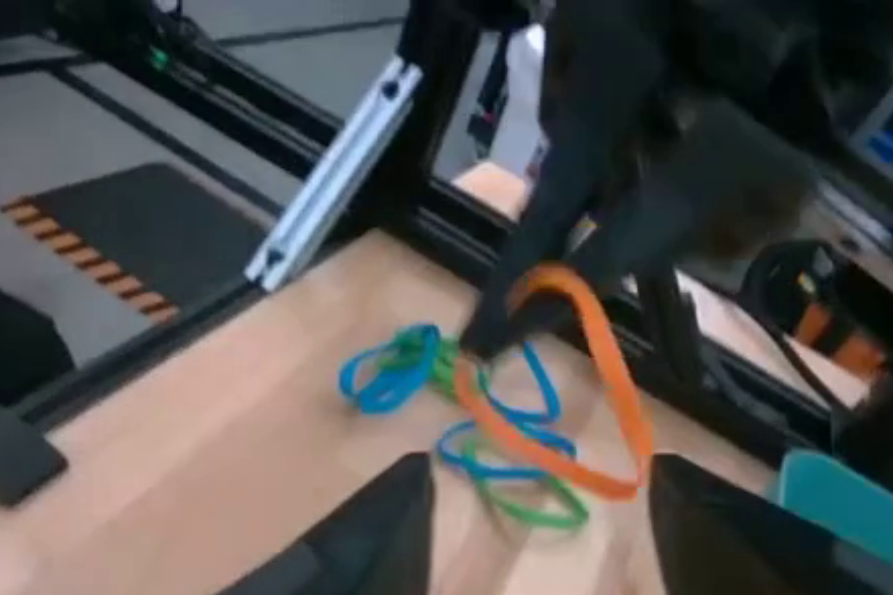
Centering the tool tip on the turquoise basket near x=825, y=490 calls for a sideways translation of 0.168 metres right.
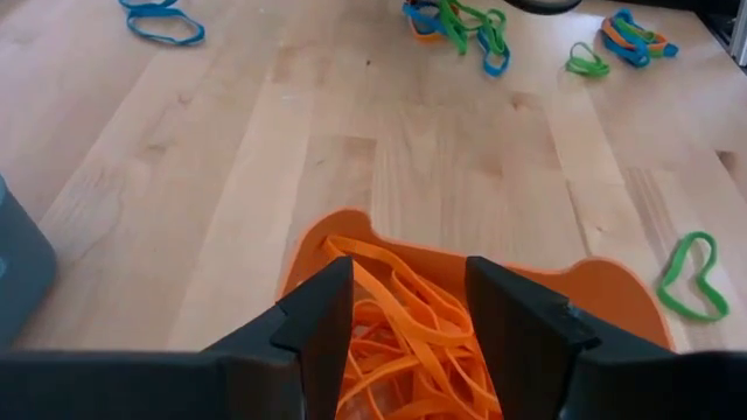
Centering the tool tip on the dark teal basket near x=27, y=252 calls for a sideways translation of 0.170 metres left.
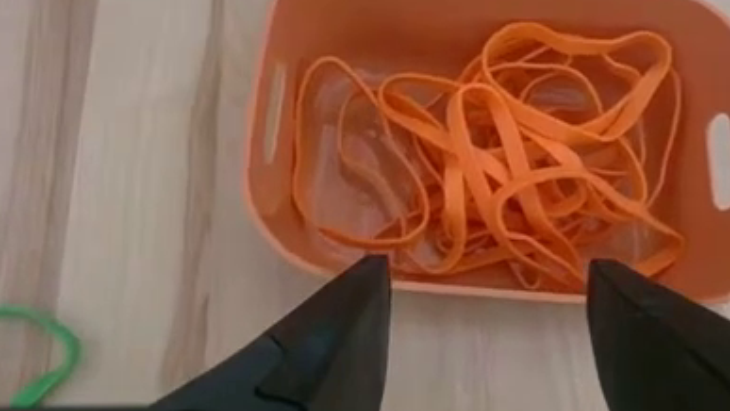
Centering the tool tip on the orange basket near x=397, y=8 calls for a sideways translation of 0.023 metres left.
